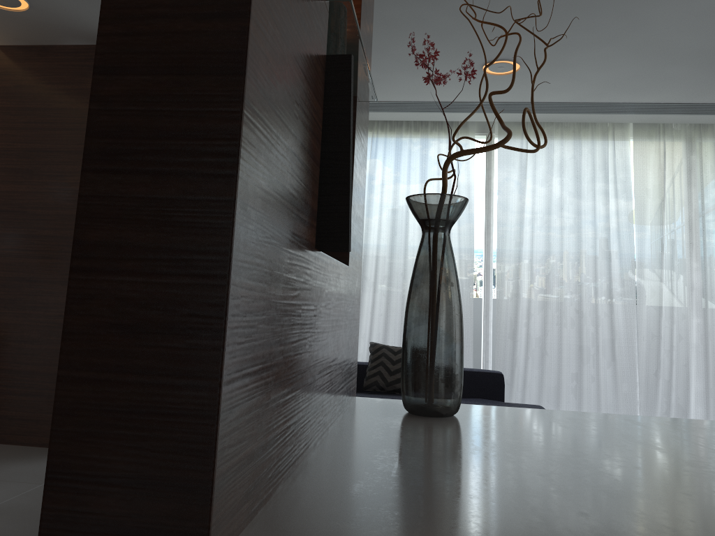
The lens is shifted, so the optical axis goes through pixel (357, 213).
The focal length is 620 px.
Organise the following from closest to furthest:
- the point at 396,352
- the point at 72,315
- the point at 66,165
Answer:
the point at 72,315 < the point at 66,165 < the point at 396,352

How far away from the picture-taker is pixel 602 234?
511 cm

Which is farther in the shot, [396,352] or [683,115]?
[683,115]

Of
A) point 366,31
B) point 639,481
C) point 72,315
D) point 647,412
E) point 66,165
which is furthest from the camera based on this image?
point 647,412

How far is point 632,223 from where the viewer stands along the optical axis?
508cm

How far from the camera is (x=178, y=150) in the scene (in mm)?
405

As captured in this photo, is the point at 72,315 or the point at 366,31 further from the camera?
the point at 366,31

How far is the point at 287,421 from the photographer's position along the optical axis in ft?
1.82

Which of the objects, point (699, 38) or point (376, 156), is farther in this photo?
point (376, 156)

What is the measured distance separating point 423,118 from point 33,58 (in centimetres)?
299

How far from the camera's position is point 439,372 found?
7.19m

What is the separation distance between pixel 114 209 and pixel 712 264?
5526 mm

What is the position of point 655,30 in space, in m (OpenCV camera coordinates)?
(1.69, -1.04, 3.50)

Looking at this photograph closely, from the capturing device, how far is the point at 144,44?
0.42 meters

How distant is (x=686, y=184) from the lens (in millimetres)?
5064

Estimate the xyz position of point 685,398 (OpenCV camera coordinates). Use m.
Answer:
(2.56, 1.45, 4.82)

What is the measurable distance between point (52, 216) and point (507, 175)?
3512 millimetres

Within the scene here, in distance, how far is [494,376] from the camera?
446 centimetres

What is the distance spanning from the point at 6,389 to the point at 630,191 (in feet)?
15.7

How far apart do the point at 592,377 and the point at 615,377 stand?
172mm

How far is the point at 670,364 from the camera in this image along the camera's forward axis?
16.0 ft

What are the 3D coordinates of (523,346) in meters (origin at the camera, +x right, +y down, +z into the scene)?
(1.36, 1.09, 5.05)

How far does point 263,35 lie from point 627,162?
207 inches
